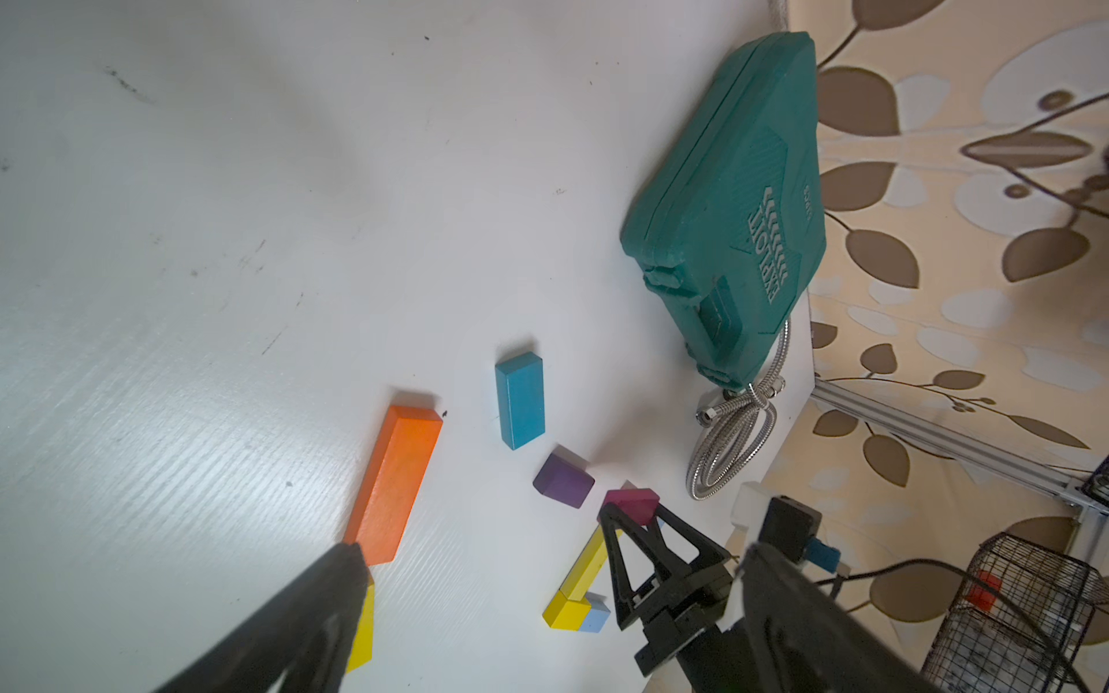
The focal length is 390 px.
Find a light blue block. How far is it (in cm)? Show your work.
Location: (521, 371)
Opposite edges: (518, 356), (523, 444)
Apparent size = √((523 - 518)² + (444 - 356)²) = 88 px
Real size ≈ 6.1 cm
Distance from the camera = focal length · real size / apparent size = 390 · 6.1 / 88 = 27.0 cm
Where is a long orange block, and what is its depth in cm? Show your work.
Location: (406, 439)
Opposite edges: (365, 475), (417, 494)
Apparent size = √((417 - 365)² + (494 - 475)²) = 55 px
Real size ≈ 3.1 cm
Distance from the camera = focal length · real size / apparent size = 390 · 3.1 / 55 = 22.0 cm
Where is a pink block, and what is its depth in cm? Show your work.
Location: (637, 501)
Opposite edges: (610, 490), (655, 512)
Apparent size = √((655 - 610)² + (512 - 490)²) = 50 px
Real size ≈ 4.8 cm
Distance from the camera = focal length · real size / apparent size = 390 · 4.8 / 50 = 37.4 cm
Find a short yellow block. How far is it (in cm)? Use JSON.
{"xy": [568, 612], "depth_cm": 40.2}
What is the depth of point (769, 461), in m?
0.777
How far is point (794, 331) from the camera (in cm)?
62.5
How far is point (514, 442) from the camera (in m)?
0.271
